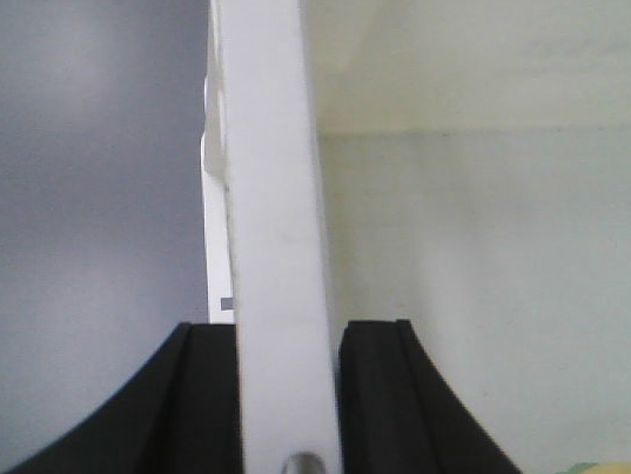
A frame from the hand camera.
1. Estimate the real-world distance between pixel (38,458) and pixel (390,439).
Close to 1.7 inches.
2. Tell me how far into the scene pixel (451,182) sits, measured from the camera.
The depth is 14.1 inches.
3. how far pixel (451,182) from pixel (438,168)
Around 0.5 inches.
4. In this picture, how far from the camera is pixel (390,439)?
Roughly 3.1 inches.
5. Where along the depth axis is pixel (578,187), counting from the camera?
I'd say 14.8 inches.
6. how far apart pixel (460,218) and pixel (578,187)
Approximately 3.4 inches.
7. is pixel (460,218) further away than 10 inches from cam
yes
